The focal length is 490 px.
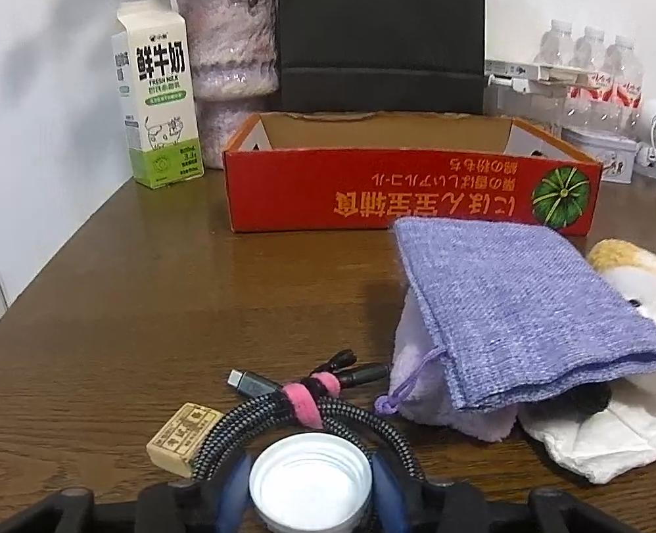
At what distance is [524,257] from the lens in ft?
0.736

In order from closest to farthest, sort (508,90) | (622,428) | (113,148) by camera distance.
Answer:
1. (622,428)
2. (508,90)
3. (113,148)

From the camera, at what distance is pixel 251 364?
252 mm

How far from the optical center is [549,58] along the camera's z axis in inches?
26.03

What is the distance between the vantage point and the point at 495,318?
176mm

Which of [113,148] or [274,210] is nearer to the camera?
[274,210]

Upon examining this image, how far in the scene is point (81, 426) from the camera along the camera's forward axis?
0.679 ft

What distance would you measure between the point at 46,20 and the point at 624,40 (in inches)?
35.27

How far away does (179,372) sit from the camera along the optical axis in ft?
0.809

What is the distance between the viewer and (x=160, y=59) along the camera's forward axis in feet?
1.671

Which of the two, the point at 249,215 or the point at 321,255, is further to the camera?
the point at 249,215

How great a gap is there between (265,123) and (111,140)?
28.3 cm

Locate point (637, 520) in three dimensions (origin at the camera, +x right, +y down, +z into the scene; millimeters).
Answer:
(128, 96, 150)

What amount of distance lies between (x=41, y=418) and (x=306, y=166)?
0.870 ft

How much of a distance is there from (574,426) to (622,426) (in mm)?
26

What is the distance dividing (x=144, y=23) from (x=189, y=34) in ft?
0.207

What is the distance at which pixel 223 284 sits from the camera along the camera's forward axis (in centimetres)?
33.5

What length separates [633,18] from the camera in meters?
0.631

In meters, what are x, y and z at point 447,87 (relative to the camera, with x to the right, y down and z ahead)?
(0.149, -0.230, 0.582)

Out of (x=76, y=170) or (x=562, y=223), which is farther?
(x=76, y=170)

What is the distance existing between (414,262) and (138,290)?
20.6 centimetres

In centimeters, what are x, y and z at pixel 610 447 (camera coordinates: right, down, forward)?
(12.3, 7.3, 17.5)

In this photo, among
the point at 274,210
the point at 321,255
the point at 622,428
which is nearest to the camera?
the point at 622,428
